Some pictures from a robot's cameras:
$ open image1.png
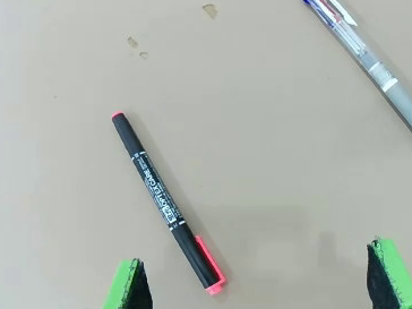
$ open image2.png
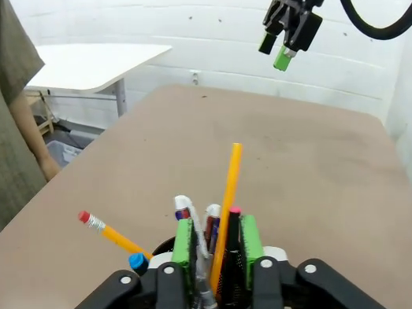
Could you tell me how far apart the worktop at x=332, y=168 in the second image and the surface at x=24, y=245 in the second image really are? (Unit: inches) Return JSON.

{"value_in": 18.9}

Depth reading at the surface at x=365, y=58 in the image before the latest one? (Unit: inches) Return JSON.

{"value_in": 9.1}

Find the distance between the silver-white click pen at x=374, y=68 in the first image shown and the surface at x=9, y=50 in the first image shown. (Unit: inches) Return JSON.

{"value_in": 10.9}

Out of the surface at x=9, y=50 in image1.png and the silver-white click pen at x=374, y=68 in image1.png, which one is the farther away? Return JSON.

{"value": "surface at x=9, y=50 in image1.png"}

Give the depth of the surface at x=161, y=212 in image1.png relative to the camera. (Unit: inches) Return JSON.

{"value_in": 10.0}

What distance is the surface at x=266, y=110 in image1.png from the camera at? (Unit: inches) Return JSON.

{"value_in": 9.8}

